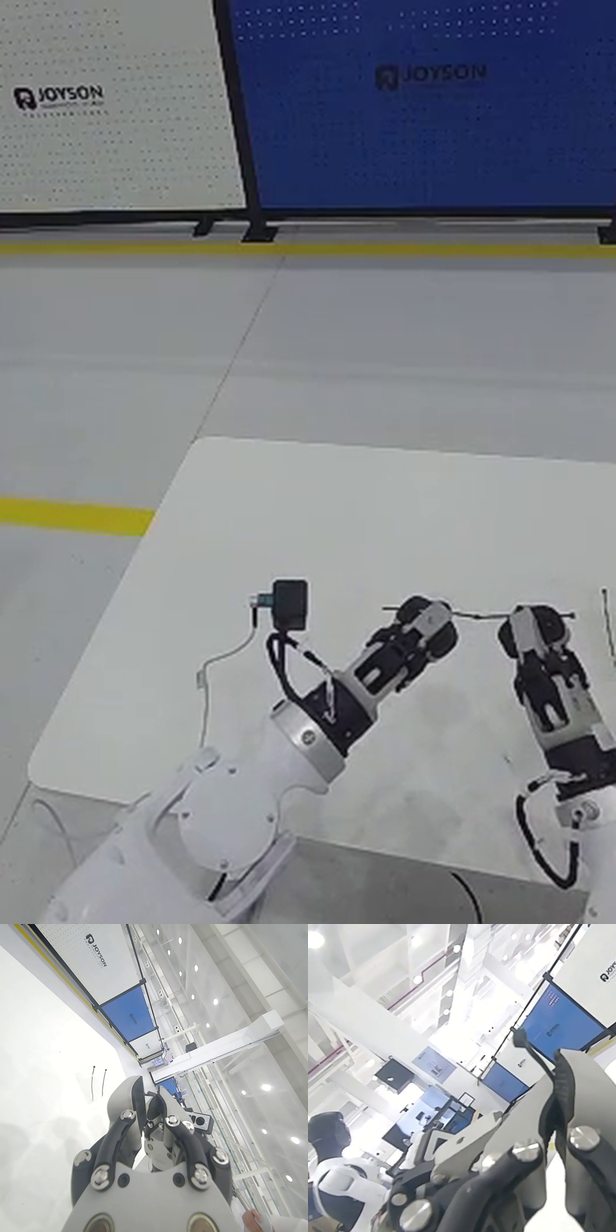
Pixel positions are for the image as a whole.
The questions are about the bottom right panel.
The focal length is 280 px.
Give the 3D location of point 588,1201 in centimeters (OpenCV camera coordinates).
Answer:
(3.7, 3.9, 7.9)

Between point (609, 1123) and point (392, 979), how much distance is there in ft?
17.715

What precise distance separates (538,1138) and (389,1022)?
4272mm

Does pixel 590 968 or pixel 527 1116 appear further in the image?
pixel 590 968

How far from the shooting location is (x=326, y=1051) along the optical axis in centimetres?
528.3

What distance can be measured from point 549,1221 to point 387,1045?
387.2 cm

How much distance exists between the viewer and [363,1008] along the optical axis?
4.171 meters

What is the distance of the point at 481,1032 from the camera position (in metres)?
5.912

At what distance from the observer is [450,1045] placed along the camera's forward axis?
5919mm

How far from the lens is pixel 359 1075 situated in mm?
5475

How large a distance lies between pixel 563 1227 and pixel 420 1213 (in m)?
0.416

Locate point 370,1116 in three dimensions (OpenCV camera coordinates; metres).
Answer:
(-1.298, 0.615, 5.425)

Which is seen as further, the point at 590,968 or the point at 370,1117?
the point at 370,1117

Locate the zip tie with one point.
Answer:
(532, 1049)

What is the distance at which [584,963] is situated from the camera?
7.263ft

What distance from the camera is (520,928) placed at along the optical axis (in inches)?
217.10

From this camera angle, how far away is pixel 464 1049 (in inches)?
231.63
